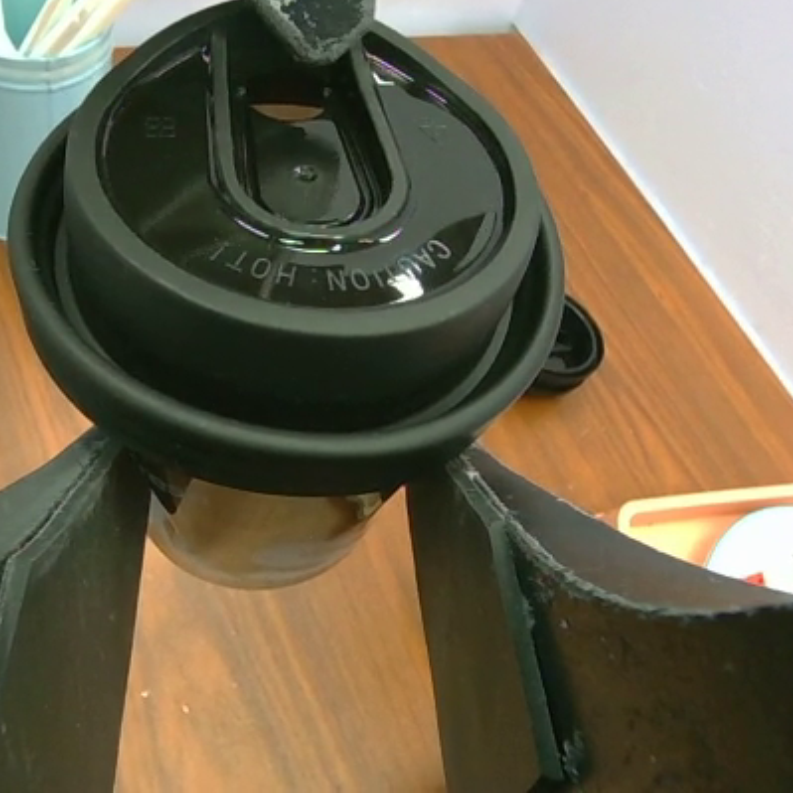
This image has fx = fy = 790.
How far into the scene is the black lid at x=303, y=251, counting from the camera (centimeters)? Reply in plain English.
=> Depth: 10.4 centimetres.
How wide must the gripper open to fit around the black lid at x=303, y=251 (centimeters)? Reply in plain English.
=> That'd be about 7.4 centimetres.
